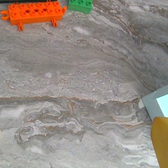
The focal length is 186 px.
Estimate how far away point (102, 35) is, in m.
0.378
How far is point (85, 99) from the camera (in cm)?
31.6
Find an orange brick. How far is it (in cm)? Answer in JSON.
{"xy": [37, 12], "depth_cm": 33.9}
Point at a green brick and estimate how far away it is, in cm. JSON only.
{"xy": [80, 1], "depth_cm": 37.3}
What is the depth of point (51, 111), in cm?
29.5
